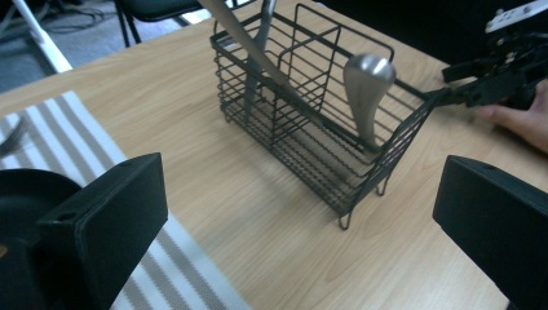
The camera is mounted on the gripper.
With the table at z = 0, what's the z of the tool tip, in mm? Approximately 176 millimetres.
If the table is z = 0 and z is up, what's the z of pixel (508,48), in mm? Approximately 105 millimetres.
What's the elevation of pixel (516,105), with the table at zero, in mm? Approximately 44 millimetres.
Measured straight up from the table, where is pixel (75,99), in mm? Approximately 0 millimetres.
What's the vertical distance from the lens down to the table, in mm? Approximately 270 millimetres.
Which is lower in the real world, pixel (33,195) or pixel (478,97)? Pixel (33,195).
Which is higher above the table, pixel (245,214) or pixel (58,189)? Pixel (58,189).
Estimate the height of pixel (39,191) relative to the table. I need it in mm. Approximately 19 millimetres.
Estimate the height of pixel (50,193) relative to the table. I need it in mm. Approximately 19 millimetres.
